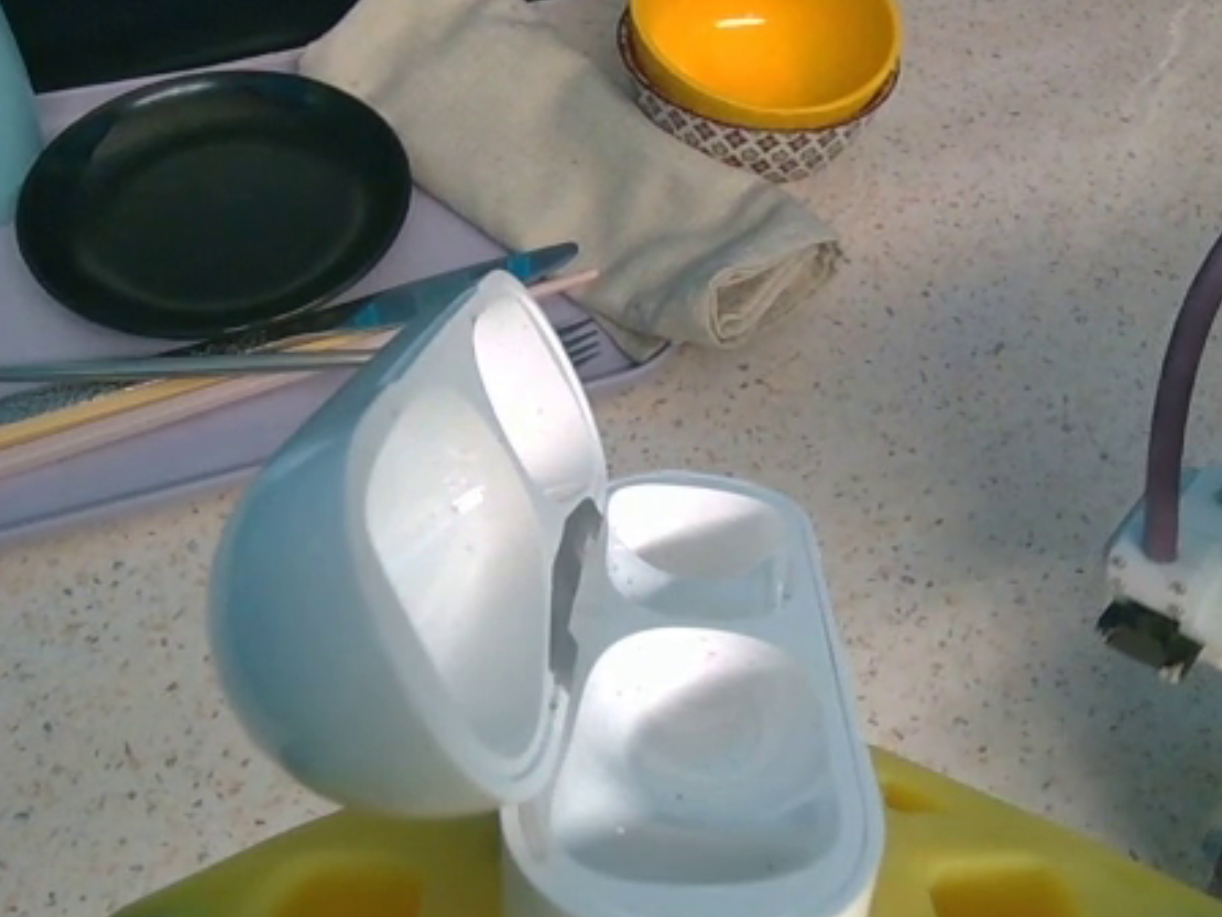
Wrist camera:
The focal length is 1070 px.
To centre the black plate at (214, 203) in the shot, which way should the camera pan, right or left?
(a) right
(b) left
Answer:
b
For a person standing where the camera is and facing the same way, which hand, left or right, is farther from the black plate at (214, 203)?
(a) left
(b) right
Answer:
b
